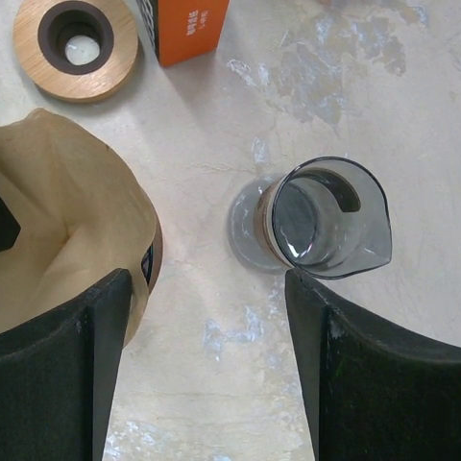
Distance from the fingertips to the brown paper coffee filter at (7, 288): 8.9cm.
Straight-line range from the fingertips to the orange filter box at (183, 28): 21.5cm.
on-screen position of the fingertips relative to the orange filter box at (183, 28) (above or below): Below.
